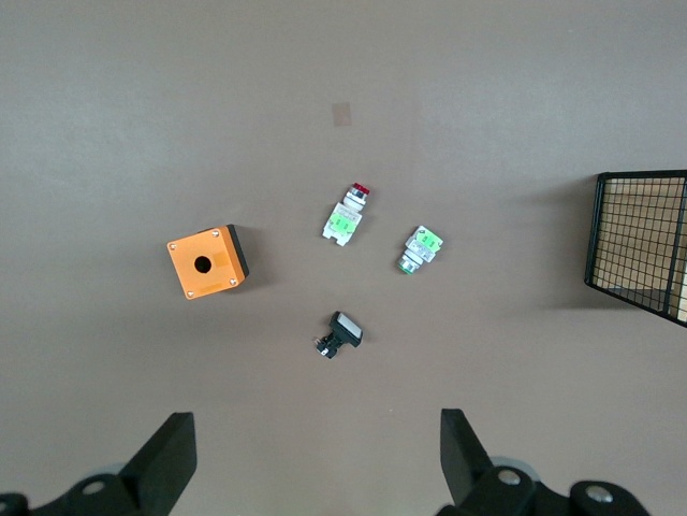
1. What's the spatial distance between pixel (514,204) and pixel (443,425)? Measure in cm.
about 49.2 cm
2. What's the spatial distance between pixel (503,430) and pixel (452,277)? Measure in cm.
about 26.0 cm
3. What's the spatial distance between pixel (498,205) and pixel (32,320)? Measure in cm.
about 69.1 cm
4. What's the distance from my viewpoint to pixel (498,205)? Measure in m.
about 0.573 m
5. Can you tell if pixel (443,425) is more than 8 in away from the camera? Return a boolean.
false
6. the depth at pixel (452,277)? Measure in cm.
about 59.3 cm
